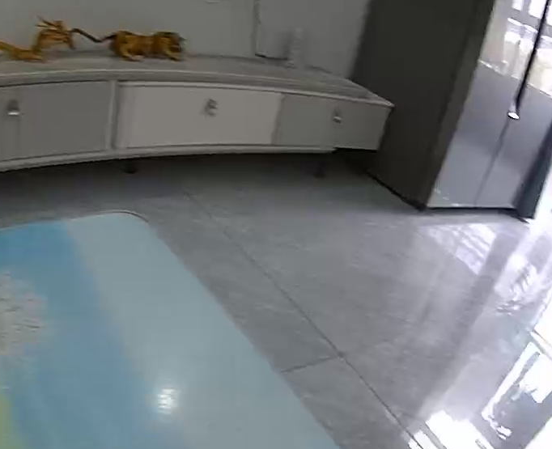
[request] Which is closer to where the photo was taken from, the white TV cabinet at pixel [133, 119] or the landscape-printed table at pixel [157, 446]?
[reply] The landscape-printed table, by the look of it.
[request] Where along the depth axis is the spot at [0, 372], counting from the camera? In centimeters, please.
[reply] Around 27.9 centimeters.
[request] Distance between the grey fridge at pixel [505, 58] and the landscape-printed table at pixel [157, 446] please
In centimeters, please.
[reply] ~207.5 centimeters
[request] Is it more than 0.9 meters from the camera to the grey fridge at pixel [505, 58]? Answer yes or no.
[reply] Yes.
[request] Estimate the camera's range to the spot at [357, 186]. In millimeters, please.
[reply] 2130 millimeters or so.
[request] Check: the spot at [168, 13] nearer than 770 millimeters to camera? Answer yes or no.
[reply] No.
